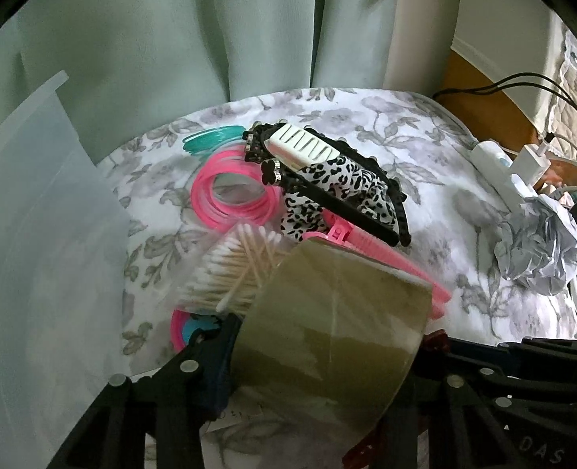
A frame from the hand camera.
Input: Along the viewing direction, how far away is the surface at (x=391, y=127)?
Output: Roughly 0.261 m from the viewpoint.
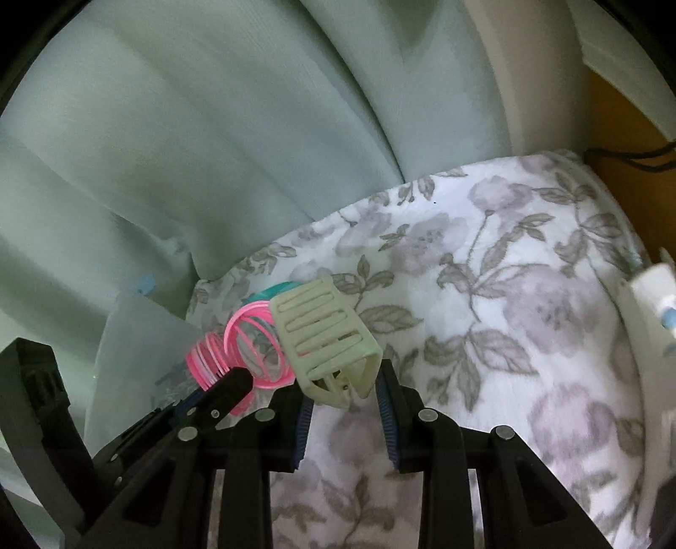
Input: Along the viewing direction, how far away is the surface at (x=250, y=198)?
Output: Roughly 0.279 m from the viewpoint.
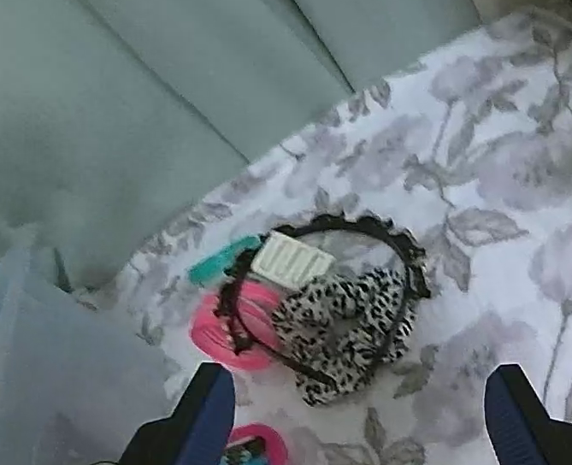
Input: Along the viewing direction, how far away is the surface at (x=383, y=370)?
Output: Roughly 0.299 m from the viewpoint.
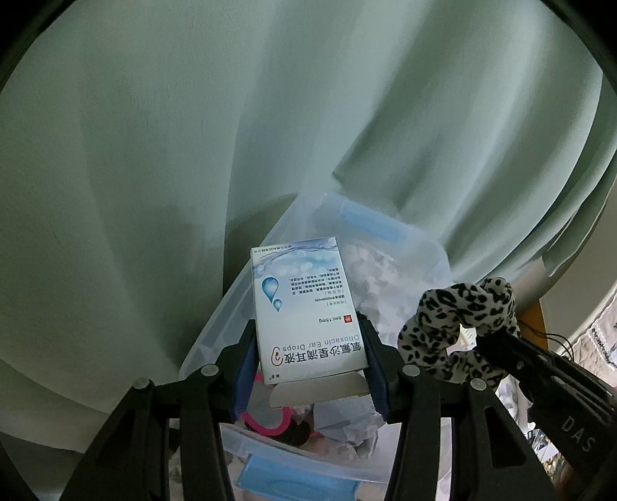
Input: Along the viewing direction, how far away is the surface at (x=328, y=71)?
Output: Roughly 0.179 m from the viewpoint.
